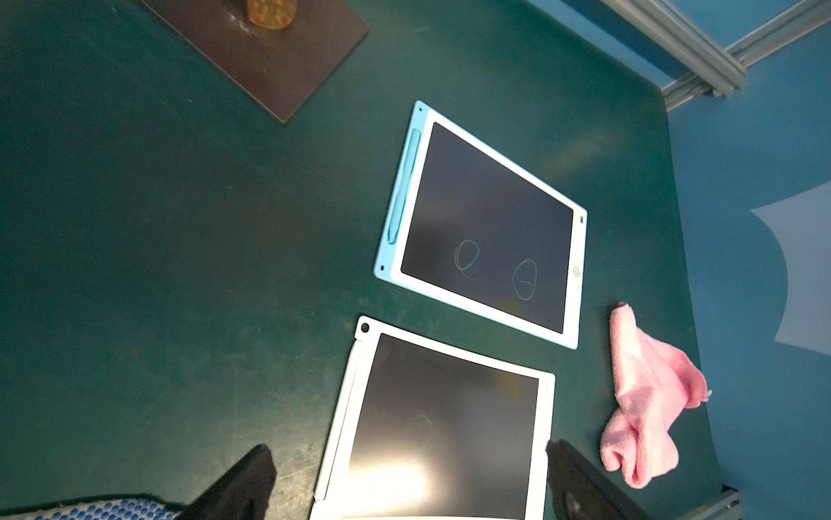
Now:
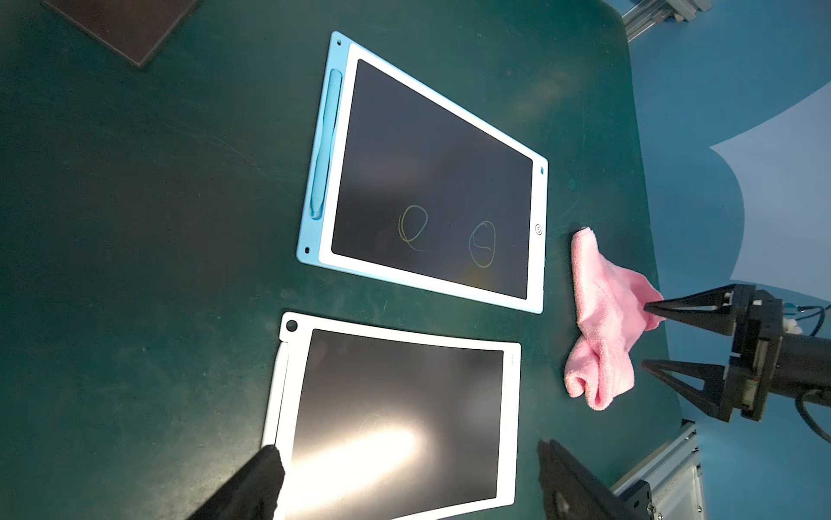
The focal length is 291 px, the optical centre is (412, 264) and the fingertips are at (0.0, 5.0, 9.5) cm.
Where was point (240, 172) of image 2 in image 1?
[340, 202]
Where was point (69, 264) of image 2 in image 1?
[221, 259]
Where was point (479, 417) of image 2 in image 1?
[513, 437]
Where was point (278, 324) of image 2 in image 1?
[354, 325]
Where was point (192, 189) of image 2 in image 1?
[305, 212]
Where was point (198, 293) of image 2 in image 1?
[300, 291]
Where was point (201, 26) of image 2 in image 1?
[325, 96]
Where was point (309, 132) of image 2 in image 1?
[391, 176]
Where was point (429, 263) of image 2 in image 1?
[477, 290]
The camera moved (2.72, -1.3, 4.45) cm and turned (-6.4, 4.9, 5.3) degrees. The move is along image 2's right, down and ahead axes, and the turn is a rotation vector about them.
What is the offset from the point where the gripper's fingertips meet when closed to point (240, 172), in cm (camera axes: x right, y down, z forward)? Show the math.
Same point in image 1: (340, 202)
Lens distortion: small
Without the rotation = (340, 202) rotated by (6.4, -4.9, -5.3) degrees = (303, 174)
Disparity in x = 303 - 240 = 63 px
Pixels from centre = 303 - 412 = -109 px
Depth = (focal length * move right - pixels from centre * move ahead) / disparity = (291 * 2.72 - (-109) * 4.45) / 63 = (791.52 - (-485.05)) / 63 = 1276.57 / 63 = 20.3 cm
Right of the camera: about -12.0 cm
Down from the camera: about -6.0 cm
From the fingertips = (right, down, depth) - fingertips = (-12.0, -6.0, 20.3) - (0.0, 5.0, 9.5) = (-12.0, -11.0, 10.8) cm
Is that point where the fingertips would close? no
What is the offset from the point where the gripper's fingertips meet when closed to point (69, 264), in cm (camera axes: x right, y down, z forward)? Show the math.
Same point in image 1: (221, 259)
Lens distortion: small
Without the rotation = (221, 259) rotated by (6.4, -4.9, -5.3) degrees = (181, 245)
Disparity in x = 181 - 69 = 112 px
Pixels from centre = 181 - 412 = -231 px
Depth = (focal length * move right - pixels from centre * move ahead) / disparity = (291 * 2.72 - (-231) * 4.45) / 112 = (791.52 - (-1027.95)) / 112 = 1819.47 / 112 = 16.2 cm
Right of the camera = (x - centre x) * depth / focal length = (69 - 412) * 16.2 / 291 = -19.1 cm
Down from the camera = (y - centre y) * depth / focal length = (264 - 264) * 16.2 / 291 = 0.0 cm
From the fingertips = (right, down, depth) - fingertips = (-19.1, 0.0, 16.2) - (0.0, 5.0, 9.5) = (-19.1, -5.0, 6.7) cm
Is that point where the fingertips would close? no
